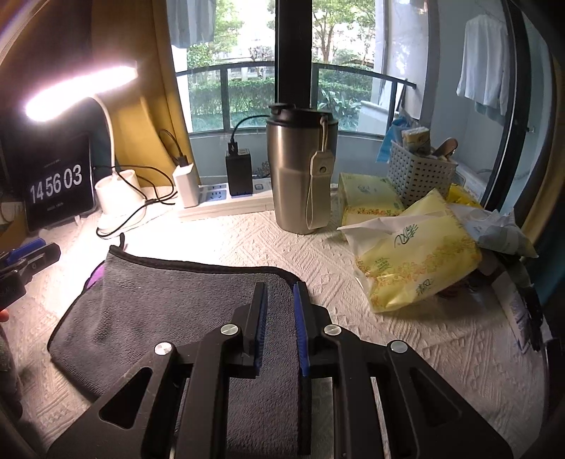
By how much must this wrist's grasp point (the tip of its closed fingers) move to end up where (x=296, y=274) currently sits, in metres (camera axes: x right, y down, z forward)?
(0.019, 0.015, 0.122)

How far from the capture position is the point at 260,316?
0.09m

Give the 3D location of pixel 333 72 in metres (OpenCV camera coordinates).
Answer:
(0.491, -1.458, 1.572)

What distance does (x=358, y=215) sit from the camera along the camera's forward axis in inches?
10.48

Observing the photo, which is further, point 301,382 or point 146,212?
point 146,212

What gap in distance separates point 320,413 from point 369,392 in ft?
0.43

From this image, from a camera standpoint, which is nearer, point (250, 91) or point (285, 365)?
point (285, 365)

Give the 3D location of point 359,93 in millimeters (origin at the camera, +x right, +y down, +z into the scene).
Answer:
(794, -1366, 1748)

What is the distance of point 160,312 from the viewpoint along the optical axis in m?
0.19

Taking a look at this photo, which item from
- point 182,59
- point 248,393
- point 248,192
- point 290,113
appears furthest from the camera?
point 182,59

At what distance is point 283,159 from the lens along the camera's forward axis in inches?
9.71

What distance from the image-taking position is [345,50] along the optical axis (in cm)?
151.7

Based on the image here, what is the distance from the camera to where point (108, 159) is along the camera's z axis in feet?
1.17

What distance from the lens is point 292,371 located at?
0.14m

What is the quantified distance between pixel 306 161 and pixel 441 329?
0.25m

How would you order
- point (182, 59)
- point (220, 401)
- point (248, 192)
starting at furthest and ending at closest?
point (182, 59) > point (248, 192) > point (220, 401)

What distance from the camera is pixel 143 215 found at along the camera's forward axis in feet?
1.13

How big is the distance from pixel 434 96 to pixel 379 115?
2.142 ft

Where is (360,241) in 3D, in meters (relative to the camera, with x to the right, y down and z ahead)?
(0.079, 0.011, 0.203)

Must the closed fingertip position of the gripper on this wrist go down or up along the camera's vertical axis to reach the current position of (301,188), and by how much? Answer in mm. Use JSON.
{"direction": "up", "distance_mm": 88}

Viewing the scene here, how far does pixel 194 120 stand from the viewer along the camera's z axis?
178.6 cm

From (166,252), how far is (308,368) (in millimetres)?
269

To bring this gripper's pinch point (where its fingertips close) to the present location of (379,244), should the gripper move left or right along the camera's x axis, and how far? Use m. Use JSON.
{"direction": "right", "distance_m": 0.095}

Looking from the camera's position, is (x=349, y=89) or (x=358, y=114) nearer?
(x=349, y=89)

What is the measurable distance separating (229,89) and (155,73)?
166.4 cm

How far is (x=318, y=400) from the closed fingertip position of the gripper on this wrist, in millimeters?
108

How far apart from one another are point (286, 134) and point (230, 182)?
0.14 m
